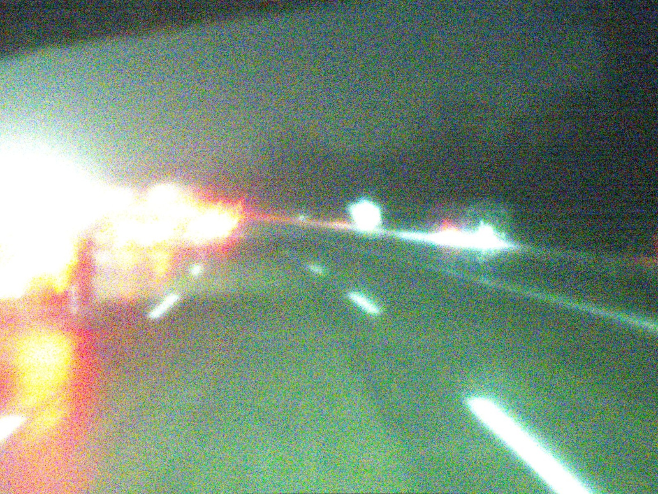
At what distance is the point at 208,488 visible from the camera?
7.79 m

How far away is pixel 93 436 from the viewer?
32.0ft

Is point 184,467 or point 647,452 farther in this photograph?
point 647,452

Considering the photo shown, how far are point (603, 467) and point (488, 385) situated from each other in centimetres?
437

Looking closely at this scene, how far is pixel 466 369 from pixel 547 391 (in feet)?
7.22

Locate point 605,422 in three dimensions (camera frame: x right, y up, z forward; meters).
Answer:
(2.07, -1.31, 10.53)

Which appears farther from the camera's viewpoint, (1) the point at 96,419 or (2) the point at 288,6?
(2) the point at 288,6

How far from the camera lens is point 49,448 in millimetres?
9153

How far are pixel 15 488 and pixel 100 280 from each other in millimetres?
11139

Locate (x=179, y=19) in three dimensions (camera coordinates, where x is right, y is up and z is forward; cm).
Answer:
(-269, 405, 2529)

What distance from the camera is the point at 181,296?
2623cm

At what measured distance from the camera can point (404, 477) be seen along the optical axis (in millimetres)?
8300

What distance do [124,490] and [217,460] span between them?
1.12m

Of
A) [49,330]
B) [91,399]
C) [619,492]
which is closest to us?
[619,492]

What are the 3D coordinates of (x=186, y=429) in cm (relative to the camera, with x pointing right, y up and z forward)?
(-100, -127, 991)

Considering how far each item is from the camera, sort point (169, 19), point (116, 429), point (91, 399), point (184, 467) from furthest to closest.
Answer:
point (169, 19) → point (91, 399) → point (116, 429) → point (184, 467)

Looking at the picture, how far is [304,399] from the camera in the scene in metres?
11.8

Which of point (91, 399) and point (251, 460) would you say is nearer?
point (251, 460)

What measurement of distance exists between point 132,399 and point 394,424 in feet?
8.20

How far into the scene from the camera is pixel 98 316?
18935 millimetres

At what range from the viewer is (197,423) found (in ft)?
33.6

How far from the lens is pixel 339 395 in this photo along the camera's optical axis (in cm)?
1180

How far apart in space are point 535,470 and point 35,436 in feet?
11.3
